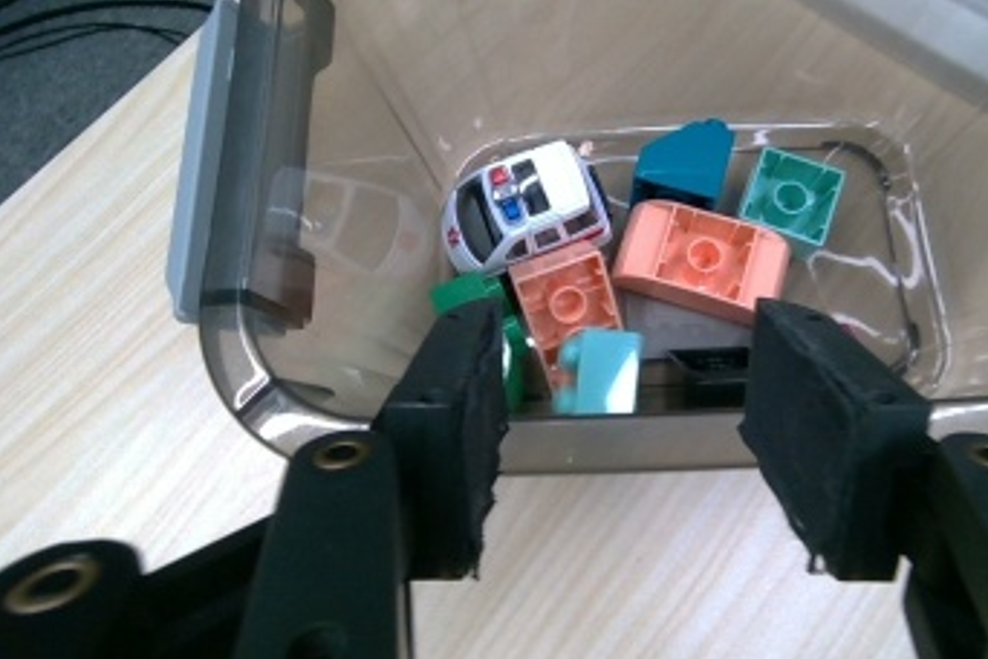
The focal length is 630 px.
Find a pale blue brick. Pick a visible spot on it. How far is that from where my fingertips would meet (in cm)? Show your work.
Where the fingertips would meet: pixel (627, 359), depth ≈ 11.4 cm
Pale blue brick: pixel (599, 371), depth ≈ 20.9 cm
Ahead = object depth - fingertip depth = 20.9 - 11.4 = 9.5 cm
Right of the fingertips ≈ -0.1 cm
Down from the fingertips ≈ 1.0 cm
Distance = √(ahead² + right² + down²) = √(9.5² + (-0.1)² + 1.0²) = 9.6 cm
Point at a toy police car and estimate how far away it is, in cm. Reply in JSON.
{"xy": [530, 203], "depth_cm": 22.2}
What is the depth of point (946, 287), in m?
0.25
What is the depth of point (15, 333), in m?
0.26
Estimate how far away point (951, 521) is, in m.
0.06
